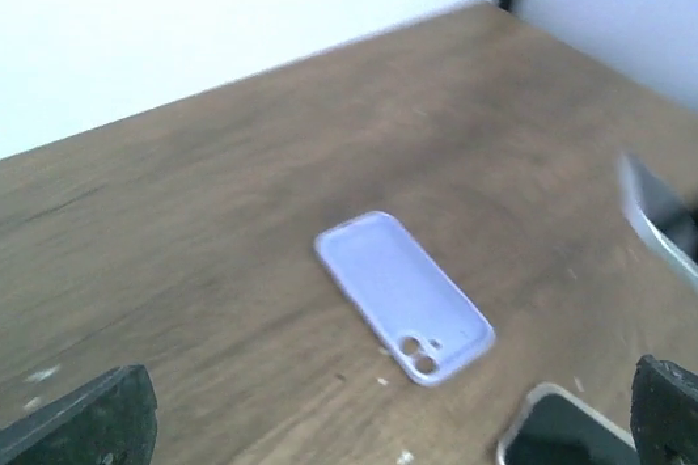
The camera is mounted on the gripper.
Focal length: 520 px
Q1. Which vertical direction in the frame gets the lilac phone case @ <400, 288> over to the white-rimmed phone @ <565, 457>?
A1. down

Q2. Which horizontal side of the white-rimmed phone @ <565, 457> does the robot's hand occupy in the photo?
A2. left

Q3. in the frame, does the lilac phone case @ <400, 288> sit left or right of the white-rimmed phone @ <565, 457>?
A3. left

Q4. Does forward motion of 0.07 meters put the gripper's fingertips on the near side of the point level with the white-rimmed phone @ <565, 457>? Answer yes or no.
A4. Yes

